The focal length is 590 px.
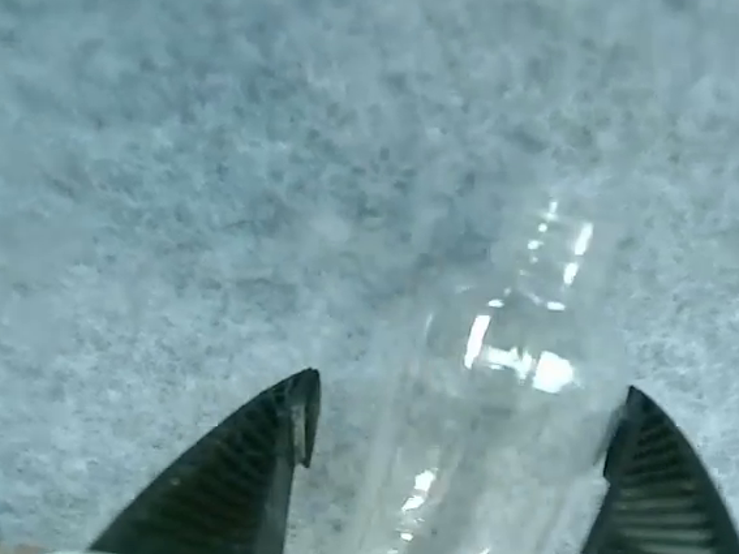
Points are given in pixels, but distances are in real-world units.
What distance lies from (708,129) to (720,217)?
0.018 meters

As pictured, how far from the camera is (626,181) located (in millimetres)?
112

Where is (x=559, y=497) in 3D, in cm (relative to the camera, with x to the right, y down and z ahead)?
(4.4, 5.1, 13.7)

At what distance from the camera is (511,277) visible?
0.400 ft

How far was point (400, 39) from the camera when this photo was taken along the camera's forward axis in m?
0.104

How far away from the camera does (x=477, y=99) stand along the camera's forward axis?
0.107m

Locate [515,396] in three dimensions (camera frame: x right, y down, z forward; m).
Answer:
(0.032, 0.026, 0.126)

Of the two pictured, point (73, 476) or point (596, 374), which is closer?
point (596, 374)

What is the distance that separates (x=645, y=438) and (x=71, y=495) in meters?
0.139

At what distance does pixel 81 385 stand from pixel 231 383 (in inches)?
1.41

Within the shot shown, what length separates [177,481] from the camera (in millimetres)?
91

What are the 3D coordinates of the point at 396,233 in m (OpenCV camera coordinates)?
(0.006, -0.009, 0.119)

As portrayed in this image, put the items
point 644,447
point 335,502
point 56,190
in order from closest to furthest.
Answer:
1. point 644,447
2. point 56,190
3. point 335,502

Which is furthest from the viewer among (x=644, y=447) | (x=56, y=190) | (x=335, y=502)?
(x=335, y=502)

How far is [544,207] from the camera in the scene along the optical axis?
11.5cm

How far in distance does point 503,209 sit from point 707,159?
0.124 ft

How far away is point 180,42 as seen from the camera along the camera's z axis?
0.107 metres

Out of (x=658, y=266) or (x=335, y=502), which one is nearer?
(x=658, y=266)

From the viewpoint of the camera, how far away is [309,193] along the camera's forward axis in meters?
0.117

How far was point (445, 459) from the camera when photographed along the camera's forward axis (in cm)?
13.5

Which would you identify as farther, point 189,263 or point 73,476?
point 73,476

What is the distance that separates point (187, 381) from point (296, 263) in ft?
0.135

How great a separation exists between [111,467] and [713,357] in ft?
0.475
